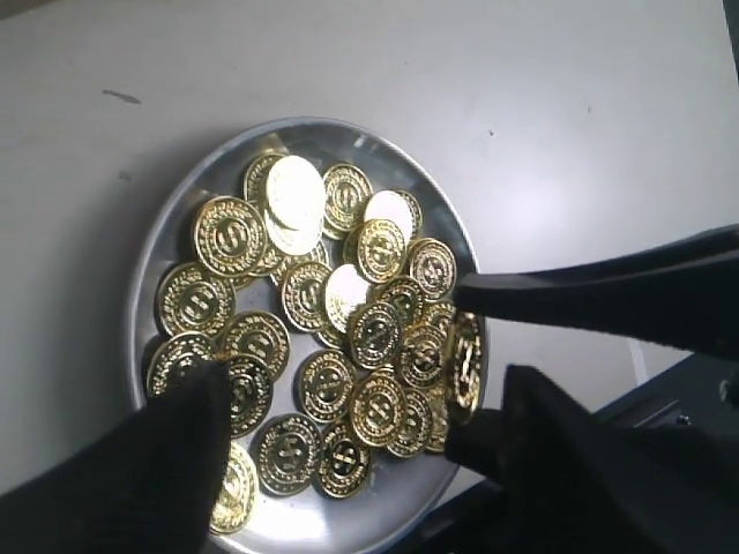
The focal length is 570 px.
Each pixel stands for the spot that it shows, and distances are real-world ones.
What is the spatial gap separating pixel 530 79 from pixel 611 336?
0.683ft

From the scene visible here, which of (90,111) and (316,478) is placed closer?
(90,111)

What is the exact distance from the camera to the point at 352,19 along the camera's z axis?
0.314 m

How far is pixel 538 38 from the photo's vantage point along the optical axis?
0.435m

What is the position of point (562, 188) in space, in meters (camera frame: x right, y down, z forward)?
(0.148, -0.047, 0.430)

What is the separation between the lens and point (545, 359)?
390mm

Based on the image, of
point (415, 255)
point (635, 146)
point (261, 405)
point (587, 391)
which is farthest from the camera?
point (635, 146)

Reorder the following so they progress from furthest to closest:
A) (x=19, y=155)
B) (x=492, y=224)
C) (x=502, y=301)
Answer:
1. (x=492, y=224)
2. (x=19, y=155)
3. (x=502, y=301)

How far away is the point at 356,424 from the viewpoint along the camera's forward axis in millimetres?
276

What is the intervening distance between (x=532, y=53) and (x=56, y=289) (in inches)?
14.24

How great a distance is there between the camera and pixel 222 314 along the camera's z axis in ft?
0.782

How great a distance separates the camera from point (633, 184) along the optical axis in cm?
50.5

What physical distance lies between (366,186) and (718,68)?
60.1cm

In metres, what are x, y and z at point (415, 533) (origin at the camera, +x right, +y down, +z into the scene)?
(0.025, 0.146, 0.295)

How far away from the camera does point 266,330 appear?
9.97 inches

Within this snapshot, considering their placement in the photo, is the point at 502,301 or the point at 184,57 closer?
the point at 502,301

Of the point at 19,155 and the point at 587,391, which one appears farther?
the point at 587,391

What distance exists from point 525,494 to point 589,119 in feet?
1.394

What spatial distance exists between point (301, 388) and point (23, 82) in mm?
165

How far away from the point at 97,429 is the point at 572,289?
171 millimetres

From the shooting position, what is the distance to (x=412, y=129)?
333mm

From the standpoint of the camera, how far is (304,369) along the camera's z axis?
264 millimetres

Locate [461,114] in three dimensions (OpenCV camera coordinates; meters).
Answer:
(0.060, -0.087, 0.364)
